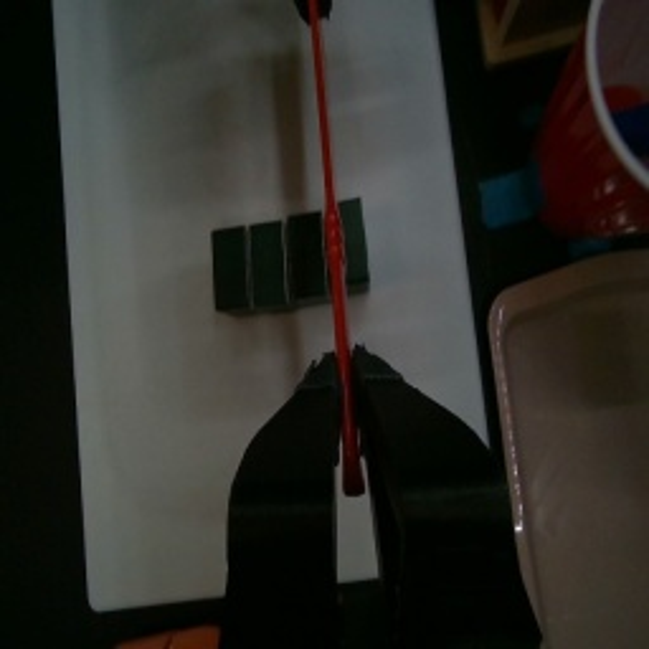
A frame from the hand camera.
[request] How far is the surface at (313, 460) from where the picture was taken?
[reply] It's 8.0 centimetres away.
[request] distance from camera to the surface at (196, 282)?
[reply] 28.0 centimetres from the camera.
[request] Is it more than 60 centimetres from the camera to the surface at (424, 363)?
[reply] No.
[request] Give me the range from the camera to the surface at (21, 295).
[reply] Around 29.3 centimetres.
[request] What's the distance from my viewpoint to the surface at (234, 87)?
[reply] The depth is 28.9 centimetres.
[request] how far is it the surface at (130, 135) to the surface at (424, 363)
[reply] ~24.6 centimetres
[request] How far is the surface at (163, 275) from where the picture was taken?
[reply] The surface at (163, 275) sits about 28.3 centimetres away.
